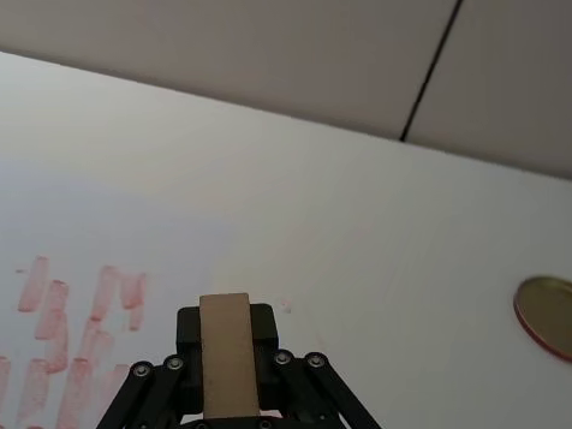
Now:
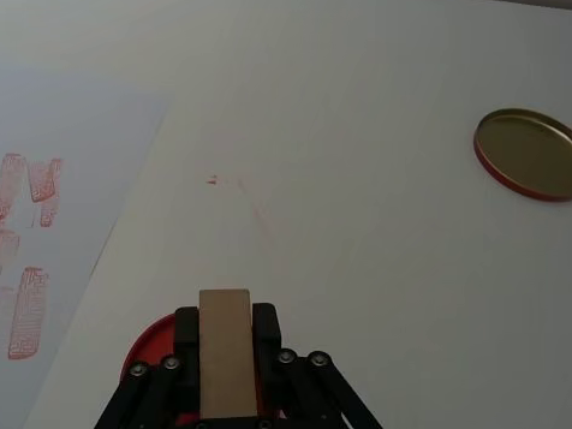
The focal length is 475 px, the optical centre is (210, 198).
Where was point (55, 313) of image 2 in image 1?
hidden
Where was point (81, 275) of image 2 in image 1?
hidden
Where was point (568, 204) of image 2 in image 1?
out of view
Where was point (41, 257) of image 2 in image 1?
[134, 358]
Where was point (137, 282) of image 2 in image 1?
hidden
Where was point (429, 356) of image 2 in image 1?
out of view
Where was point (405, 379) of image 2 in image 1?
out of view
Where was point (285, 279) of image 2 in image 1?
hidden
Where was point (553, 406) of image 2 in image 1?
out of view
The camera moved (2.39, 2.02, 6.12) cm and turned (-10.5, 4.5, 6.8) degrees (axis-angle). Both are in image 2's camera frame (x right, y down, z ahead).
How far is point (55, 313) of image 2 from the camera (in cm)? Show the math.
In image 1: hidden, so can't triangulate
Depth ≈ 21.7 cm
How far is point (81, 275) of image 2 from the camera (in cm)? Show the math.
In image 1: hidden, so can't triangulate
Depth ≈ 22.9 cm
